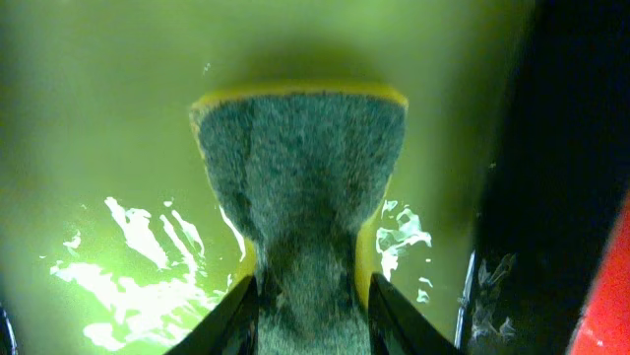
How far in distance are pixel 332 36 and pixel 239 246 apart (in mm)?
74

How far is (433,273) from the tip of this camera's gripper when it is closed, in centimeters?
4.5

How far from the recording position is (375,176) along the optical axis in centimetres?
8.8

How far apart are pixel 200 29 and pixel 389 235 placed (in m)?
0.087

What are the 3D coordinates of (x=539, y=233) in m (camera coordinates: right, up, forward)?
(0.062, -0.015, 0.087)

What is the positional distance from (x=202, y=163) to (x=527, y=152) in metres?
0.097

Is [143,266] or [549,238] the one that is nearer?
[549,238]

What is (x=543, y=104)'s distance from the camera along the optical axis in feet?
0.279

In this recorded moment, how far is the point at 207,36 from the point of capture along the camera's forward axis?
9.2 cm

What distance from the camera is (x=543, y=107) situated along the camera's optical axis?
0.279ft

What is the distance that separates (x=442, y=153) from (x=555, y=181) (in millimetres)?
30

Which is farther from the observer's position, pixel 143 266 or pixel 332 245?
pixel 143 266

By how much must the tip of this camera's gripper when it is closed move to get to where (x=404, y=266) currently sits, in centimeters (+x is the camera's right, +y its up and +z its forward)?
(3.2, 0.3, 1.6)

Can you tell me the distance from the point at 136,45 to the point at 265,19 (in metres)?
0.039

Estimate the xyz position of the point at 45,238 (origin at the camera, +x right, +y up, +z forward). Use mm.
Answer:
(-95, -21, 112)

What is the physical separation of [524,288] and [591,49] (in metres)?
0.065

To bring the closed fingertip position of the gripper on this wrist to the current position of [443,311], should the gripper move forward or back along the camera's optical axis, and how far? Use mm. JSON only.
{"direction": "forward", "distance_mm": 20}

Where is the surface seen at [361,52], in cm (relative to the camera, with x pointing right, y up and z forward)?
(1.3, 3.6, 9.2)

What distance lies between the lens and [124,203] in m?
0.108

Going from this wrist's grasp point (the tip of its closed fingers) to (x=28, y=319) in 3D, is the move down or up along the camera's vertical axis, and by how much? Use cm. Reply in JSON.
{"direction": "down", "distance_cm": 2.0}

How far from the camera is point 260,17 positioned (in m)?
0.090

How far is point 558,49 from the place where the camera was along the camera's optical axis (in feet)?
0.266

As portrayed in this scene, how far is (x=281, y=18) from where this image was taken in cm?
9.0

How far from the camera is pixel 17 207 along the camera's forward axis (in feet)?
0.355

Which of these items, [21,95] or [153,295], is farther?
[153,295]
